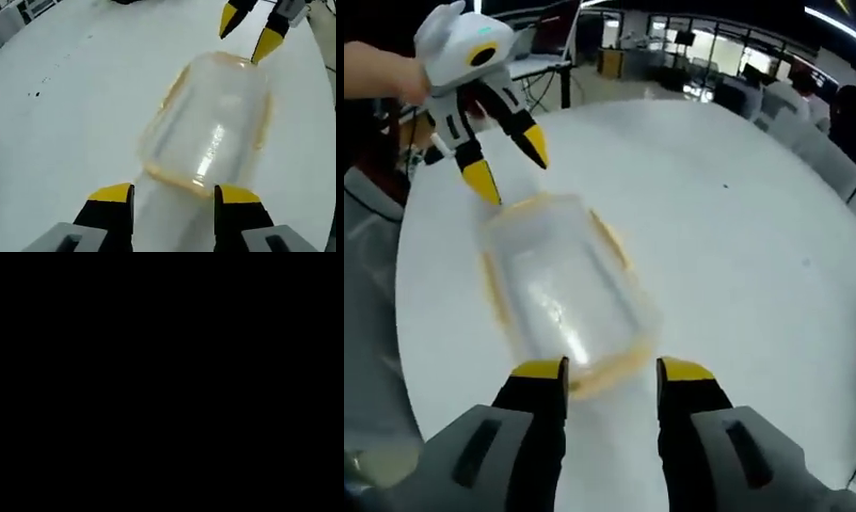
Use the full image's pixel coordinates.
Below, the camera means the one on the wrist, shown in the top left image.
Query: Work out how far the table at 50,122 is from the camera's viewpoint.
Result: 27.4 centimeters.
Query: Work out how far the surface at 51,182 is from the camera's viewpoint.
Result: 21.9 centimeters.
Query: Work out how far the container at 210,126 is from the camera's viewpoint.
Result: 25.2 centimeters.
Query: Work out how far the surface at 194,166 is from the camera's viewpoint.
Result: 22.5 centimeters.
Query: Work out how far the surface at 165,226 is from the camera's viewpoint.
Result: 18.9 centimeters.
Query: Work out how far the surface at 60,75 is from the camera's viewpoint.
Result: 33.7 centimeters.
